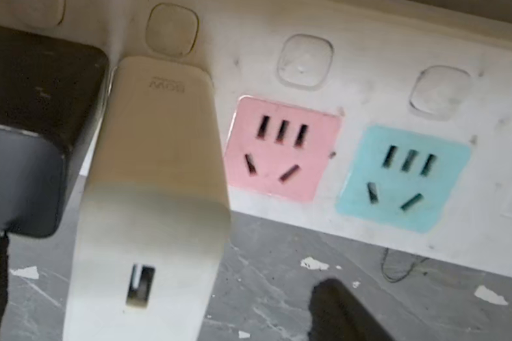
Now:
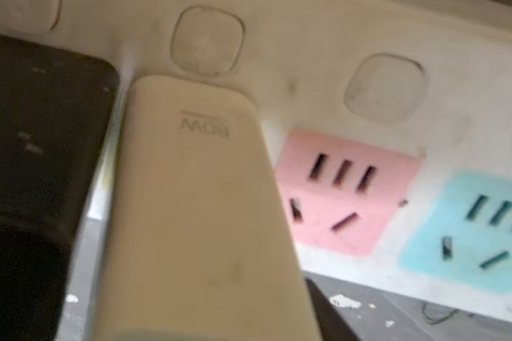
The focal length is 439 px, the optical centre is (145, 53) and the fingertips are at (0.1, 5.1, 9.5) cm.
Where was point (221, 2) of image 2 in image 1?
[180, 0]
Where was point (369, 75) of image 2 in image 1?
[292, 51]
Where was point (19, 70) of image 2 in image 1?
[35, 52]
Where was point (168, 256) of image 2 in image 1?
[131, 154]
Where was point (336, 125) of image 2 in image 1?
[273, 91]
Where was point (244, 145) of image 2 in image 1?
[195, 98]
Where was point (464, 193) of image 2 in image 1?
[378, 144]
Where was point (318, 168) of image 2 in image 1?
[263, 128]
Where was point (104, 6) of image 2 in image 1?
[96, 6]
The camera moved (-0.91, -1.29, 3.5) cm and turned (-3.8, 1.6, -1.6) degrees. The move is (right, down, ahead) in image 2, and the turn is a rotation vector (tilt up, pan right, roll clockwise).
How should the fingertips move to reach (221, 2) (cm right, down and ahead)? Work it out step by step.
In image 1: (180, 0)
Lens distortion: small
Corrected for the turn = (180, 0) rotated by (3.8, -1.6, 1.6) degrees = (170, -29)
Parallax in x = 170 - 221 = -51 px
Pixels from centre = 170 - 145 = 25 px
Depth = (focal length · move right - pixels from centre · move ahead) / parallax = (439 · (-0.91) - 25 · 3.5) / (-51) = (-399.49 - 87.5) / (-51) = -486.99 / (-51) = 9.5 cm
Right of the camera = (x - centre x) · depth / focal length = (221 - 145) · 9.5 / 439 = 1.6 cm
Down from the camera = (y - centre y) · depth / focal length = (2 - 53) · 9.5 / 439 = -1.1 cm
From the fingertips = (right, down, depth) - fingertips = (1.6, -1.1, 9.5) - (0.1, 5.1, 9.5) = (1.5, -6.2, 0.0) cm
Between the fingers? no
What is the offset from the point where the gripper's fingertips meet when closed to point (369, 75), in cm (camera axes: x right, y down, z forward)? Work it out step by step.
In image 1: (292, 51)
Lens distortion: small
Corrected for the turn = (292, 51) rotated by (3.8, -1.6, 1.6) degrees = (279, 26)
Parallax in x = 279 - 369 = -90 px
Pixels from centre = 279 - 145 = 134 px
Depth = (focal length · move right - pixels from centre · move ahead) / parallax = (439 · (-0.91) - 134 · 3.5) / (-90) = (-399.49 - 469) / (-90) = -868.49 / (-90) = 9.6 cm
Right of the camera = (x - centre x) · depth / focal length = (369 - 145) · 9.6 / 439 = 4.9 cm
Down from the camera = (y - centre y) · depth / focal length = (75 - 53) · 9.6 / 439 = 0.5 cm
From the fingertips = (right, down, depth) - fingertips = (4.9, 0.5, 9.6) - (0.1, 5.1, 9.5) = (4.8, -4.6, 0.1) cm
Between the fingers? no
